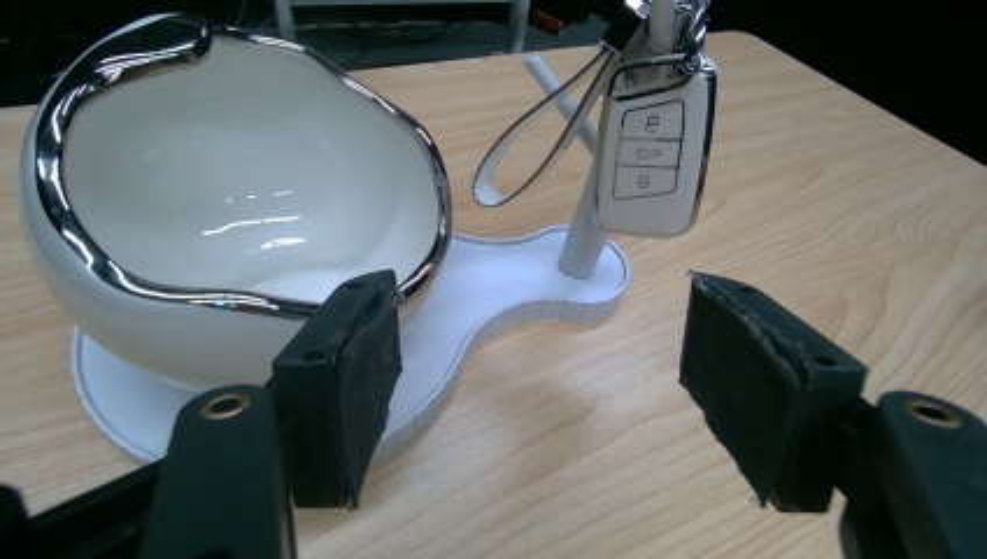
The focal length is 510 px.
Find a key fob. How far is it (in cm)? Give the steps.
Pixel: (659, 98)
Edge pixels: (642, 233), (663, 64)
Span in the image = sqrt((663 - 642)^2 + (233 - 64)^2) = 170 px
Actual span ≈ 6.2 cm
Depth = focal length * actual span / span in the image = 510 * 6.2 / 170 = 18.6 cm
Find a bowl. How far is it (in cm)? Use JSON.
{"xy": [233, 182], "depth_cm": 21.9}
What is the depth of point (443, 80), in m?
0.415
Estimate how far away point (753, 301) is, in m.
0.086
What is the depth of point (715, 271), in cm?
30.3
